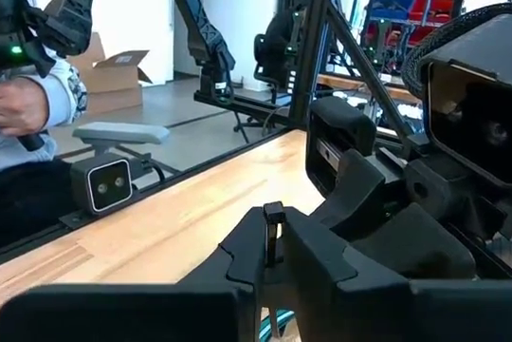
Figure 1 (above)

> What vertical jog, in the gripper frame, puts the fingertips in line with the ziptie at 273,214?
up 0.3 inches
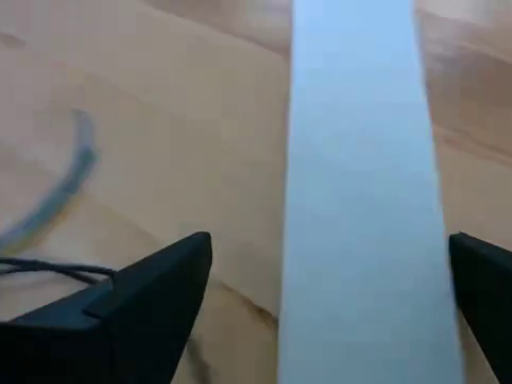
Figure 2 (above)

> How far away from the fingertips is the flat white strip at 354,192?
0.8 inches
